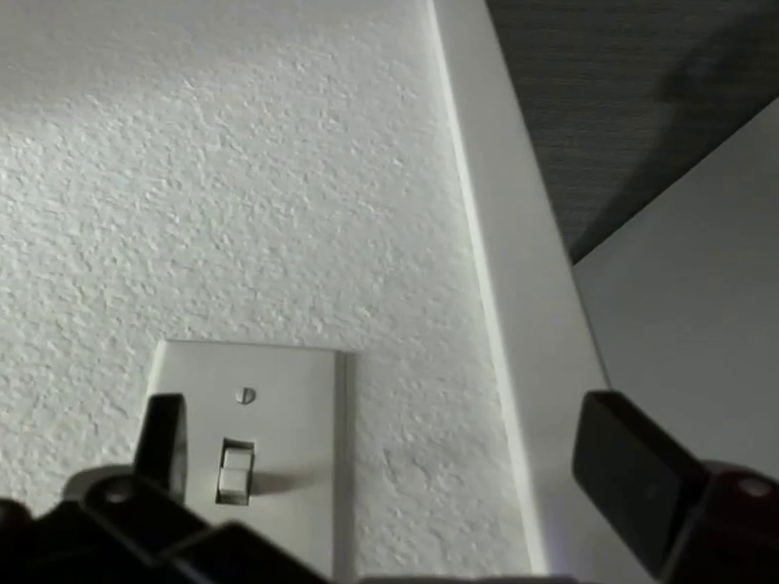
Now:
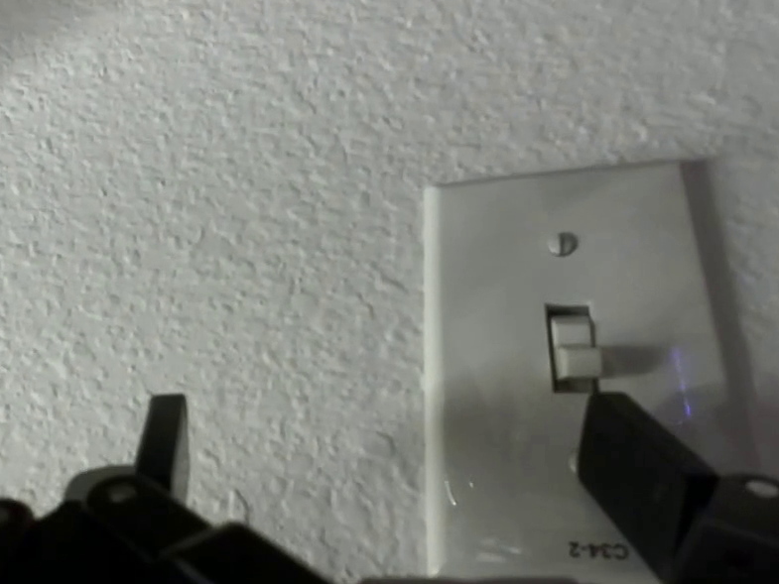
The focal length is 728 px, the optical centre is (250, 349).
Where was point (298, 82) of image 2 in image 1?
[82, 245]
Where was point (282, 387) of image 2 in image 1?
[7, 480]
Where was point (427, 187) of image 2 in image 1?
[161, 341]
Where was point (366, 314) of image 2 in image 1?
[91, 431]
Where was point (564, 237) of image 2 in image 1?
[247, 391]
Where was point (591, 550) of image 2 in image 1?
out of view
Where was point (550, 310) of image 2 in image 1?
[226, 443]
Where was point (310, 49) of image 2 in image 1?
[98, 222]
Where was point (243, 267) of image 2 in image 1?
[0, 380]
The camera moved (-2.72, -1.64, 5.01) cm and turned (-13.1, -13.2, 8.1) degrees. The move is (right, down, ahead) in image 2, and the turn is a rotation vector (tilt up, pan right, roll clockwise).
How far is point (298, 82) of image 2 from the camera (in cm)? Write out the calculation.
In image 1: (82, 245)
Lens distortion: small
Corrected for the turn = (82, 245) rotated by (13.1, 13.2, -8.1) degrees = (223, 86)
Parallax in x = 223 - 298 = -75 px
Pixels from centre = 223 - 250 = -27 px
Depth = (focal length * move right - pixels from centre * move ahead) / parallax = (728 * (-2.72) - (-27) * 5.01) / (-75) = (-1980.16 - (-135.27)) / (-75) = -1844.89 / (-75) = 24.6 cm
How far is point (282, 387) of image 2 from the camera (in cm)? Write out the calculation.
In image 1: (7, 480)
Lens distortion: small
Corrected for the turn = (7, 480) rotated by (13.1, 13.2, -8.1) degrees = (194, 329)
Parallax in x = 194 - 282 = -88 px
Pixels from centre = 194 - 250 = -56 px
Depth = (focal length * move right - pixels from centre * move ahead) / parallax = (728 * (-2.72) - (-56) * 5.01) / (-88) = (-1980.16 - (-280.56)) / (-88) = -1699.6 / (-88) = 19.3 cm
